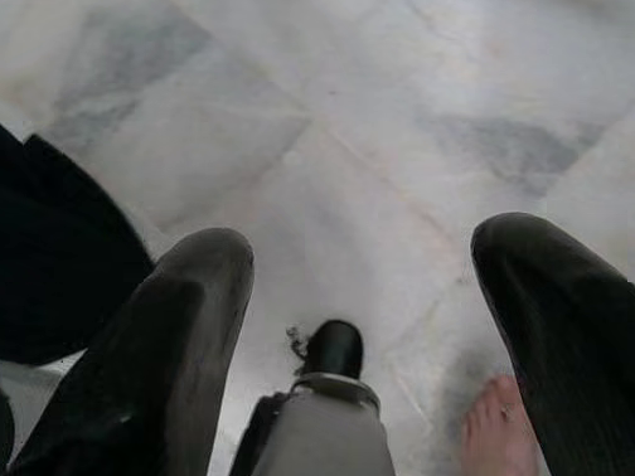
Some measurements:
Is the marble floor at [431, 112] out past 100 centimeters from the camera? no
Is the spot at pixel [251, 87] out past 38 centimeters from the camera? yes
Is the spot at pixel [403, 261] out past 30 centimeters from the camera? yes
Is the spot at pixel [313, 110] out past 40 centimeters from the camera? yes
